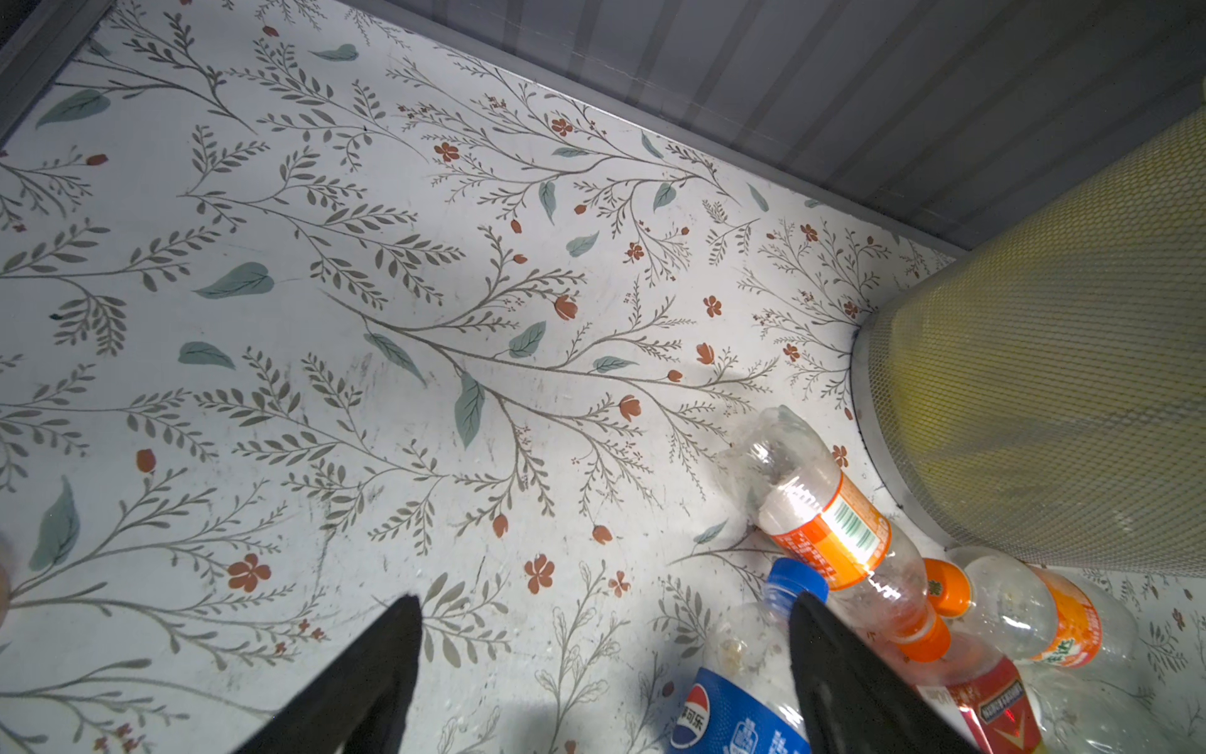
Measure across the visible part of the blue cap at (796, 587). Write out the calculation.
Real size ≈ 2.9 cm
Edge pixels: (783, 615), (808, 566)
Size in pixels = √((808 − 783)² + (615 − 566)²) = 55 px
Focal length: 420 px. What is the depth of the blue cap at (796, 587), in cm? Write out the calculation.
Distance = focal length × real size ÷ size in pixels = 420 × 2.9 ÷ 55 = 22.1 cm
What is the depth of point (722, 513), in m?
0.272
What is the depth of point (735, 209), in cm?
36.7
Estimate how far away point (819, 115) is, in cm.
39.2
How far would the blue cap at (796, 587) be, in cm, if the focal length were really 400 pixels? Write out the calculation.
Distance = focal length × real size ÷ size in pixels = 400 × 2.9 ÷ 55 = 21.1 cm
